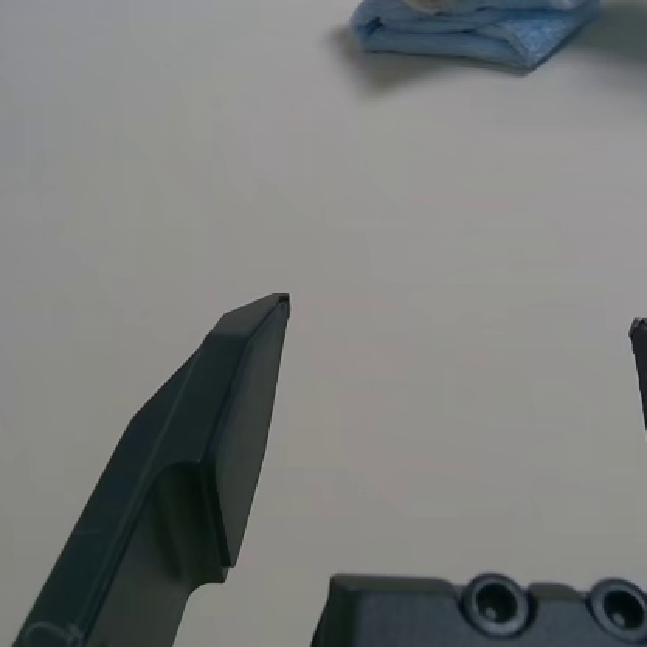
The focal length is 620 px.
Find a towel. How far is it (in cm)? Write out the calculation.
Position in the image: (523, 13)
Edge pixels: (360, 44), (599, 1)
Size in the image = sqrt((599 - 360)**2 + (44 - 1)**2) = 243 px
Real size ~ 16.3 cm
Depth = focal length * real size / size in the image = 620 * 16.3 / 243 = 41.6 cm
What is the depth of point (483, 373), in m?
0.247
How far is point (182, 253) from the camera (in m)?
0.334
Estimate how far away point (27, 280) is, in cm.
34.3
